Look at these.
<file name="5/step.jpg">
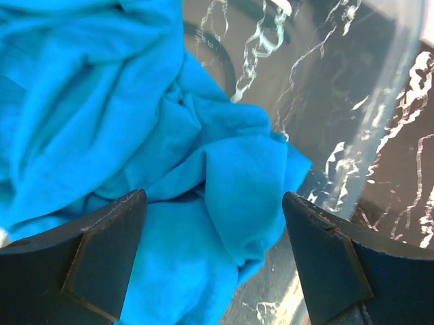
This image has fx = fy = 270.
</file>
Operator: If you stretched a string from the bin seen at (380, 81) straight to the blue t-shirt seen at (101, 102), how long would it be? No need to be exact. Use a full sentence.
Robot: The distance from the bin seen at (380, 81) to the blue t-shirt seen at (101, 102) is 9 in.
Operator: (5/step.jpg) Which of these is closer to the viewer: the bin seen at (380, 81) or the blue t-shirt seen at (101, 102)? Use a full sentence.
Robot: Comparing how far the bin seen at (380, 81) and the blue t-shirt seen at (101, 102) are from the camera, the nearer is the blue t-shirt.
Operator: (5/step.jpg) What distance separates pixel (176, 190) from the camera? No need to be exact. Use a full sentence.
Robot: The image puts pixel (176, 190) at a depth of 6 in.
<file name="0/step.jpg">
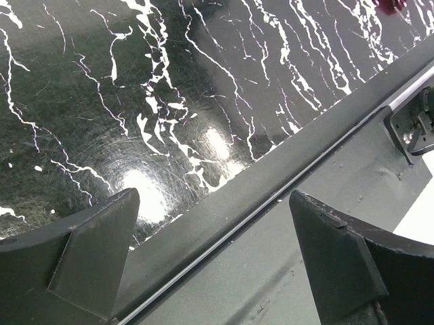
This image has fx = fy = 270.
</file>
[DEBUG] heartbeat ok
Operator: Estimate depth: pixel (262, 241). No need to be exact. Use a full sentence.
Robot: Along the camera's viewing axis, pixel (262, 241) is 9 in out.
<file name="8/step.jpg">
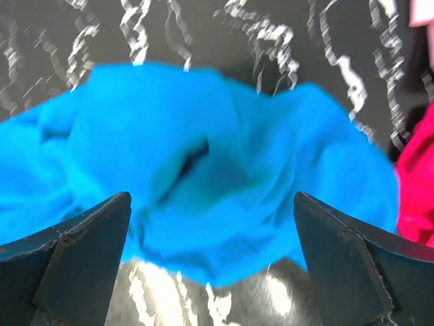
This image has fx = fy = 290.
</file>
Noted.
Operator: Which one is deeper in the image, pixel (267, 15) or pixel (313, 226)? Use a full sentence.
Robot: Of pixel (313, 226) and pixel (267, 15), the one with the larger depth is pixel (267, 15).
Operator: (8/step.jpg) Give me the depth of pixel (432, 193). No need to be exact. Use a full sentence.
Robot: Along the camera's viewing axis, pixel (432, 193) is 9 in out.
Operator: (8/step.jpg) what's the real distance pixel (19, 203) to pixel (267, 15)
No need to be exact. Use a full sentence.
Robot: The actual distance between pixel (19, 203) and pixel (267, 15) is close to 11 in.
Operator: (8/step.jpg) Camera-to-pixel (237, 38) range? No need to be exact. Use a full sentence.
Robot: The distance from the camera to pixel (237, 38) is 11 in.
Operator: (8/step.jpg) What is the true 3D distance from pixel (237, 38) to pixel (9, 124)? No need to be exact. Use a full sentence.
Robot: The direct distance between pixel (237, 38) and pixel (9, 124) works out to 9 in.
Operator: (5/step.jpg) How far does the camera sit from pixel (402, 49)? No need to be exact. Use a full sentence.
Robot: By my estimate, pixel (402, 49) is 10 in from the camera.
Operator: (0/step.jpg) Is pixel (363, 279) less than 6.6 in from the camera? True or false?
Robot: true
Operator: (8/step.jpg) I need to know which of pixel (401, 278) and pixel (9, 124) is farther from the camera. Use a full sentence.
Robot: Out of pixel (401, 278) and pixel (9, 124), the one further from the camera is pixel (9, 124).
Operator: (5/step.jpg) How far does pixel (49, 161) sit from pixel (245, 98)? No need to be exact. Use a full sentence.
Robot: Going straight from pixel (245, 98) to pixel (49, 161) covers 6 in.
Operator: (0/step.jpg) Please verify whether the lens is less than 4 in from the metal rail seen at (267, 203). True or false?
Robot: false
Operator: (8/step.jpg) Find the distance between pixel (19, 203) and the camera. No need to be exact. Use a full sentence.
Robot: By my estimate, pixel (19, 203) is 10 in from the camera.
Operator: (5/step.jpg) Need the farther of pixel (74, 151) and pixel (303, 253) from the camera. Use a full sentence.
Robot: Of pixel (74, 151) and pixel (303, 253), the one farther from the camera is pixel (74, 151).
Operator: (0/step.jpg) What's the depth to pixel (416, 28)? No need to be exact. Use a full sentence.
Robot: By my estimate, pixel (416, 28) is 16 in from the camera.
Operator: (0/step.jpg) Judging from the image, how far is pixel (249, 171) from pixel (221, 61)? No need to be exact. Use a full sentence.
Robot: The distance from pixel (249, 171) to pixel (221, 61) is 4 in.
